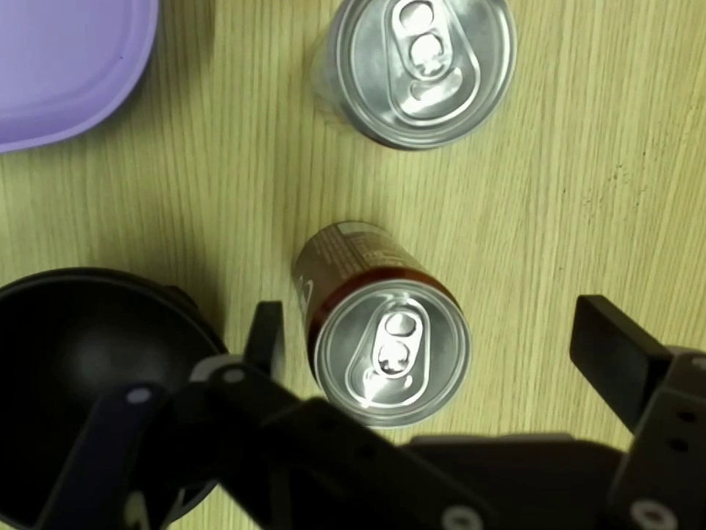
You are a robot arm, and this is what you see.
I wonder if pixel (282, 38) is further away from the camera than the silver-white can at (426, 70). Yes or no?
=> Yes
Find the distance between pixel (681, 234) and the camera. Answer in metres. Tell me briefly.
=> It's about 0.304 m away.
does pixel (544, 68) exceed 0.4 m in distance from the camera
Yes or no?
=> No
What depth does the camera see the dark red soda can at (392, 354) at, in metres? Tell me briefly.
=> Its depth is about 0.179 m.
